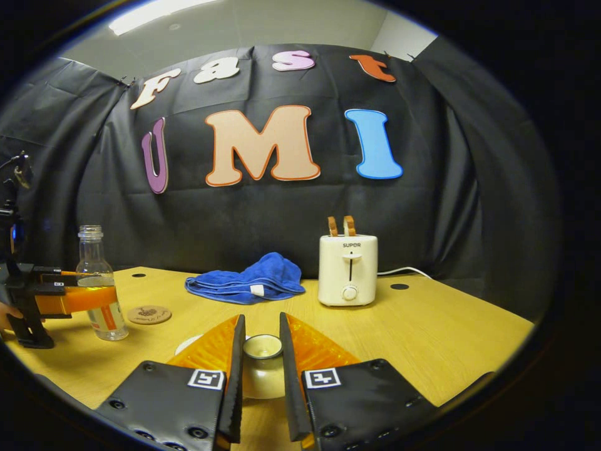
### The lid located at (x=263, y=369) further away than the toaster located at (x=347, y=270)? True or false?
False.

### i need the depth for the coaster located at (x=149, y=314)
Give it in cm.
Approx. 27.8 centimetres.

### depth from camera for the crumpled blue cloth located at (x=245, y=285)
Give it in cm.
Approx. 49.4 centimetres.

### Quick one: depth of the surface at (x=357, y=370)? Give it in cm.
Approx. 6.3 centimetres.

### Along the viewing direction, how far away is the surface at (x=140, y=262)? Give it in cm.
Approx. 65.7 centimetres.

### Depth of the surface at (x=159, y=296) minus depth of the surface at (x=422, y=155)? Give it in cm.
Approx. -21.1 centimetres.

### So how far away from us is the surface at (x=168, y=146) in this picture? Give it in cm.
Approx. 63.0 centimetres.

